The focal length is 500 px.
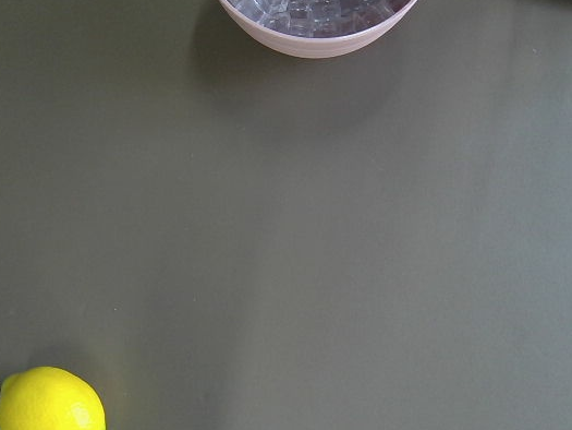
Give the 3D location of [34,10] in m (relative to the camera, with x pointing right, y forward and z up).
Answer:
(-0.247, 0.492, 0.200)

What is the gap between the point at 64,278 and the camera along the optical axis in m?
0.451

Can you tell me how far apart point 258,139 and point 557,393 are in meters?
0.344

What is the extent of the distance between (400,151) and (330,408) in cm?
23.8

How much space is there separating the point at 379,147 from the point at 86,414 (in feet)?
1.101

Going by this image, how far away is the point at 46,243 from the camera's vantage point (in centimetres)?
45.6

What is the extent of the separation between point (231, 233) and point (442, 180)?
19.9 cm

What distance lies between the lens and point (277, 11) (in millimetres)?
433

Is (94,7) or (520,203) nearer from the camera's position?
(520,203)

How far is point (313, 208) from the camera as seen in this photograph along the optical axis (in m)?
0.459

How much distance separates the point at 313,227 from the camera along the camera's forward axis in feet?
1.498

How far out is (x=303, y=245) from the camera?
1.490ft

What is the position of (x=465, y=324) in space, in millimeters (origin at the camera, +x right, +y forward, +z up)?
(158, 442, -96)

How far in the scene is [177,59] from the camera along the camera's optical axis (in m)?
0.483

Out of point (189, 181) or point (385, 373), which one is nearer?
point (385, 373)

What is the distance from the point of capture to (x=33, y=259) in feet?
1.488

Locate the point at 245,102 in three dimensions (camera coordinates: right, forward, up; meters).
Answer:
(-0.038, 0.476, 0.106)

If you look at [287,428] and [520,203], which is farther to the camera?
[520,203]

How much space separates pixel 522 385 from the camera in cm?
43.4

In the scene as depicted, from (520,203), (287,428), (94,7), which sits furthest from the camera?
(94,7)

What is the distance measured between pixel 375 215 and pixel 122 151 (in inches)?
9.50

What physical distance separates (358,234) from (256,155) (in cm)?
11.9

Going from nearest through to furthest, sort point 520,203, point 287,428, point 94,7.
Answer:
point 287,428, point 520,203, point 94,7
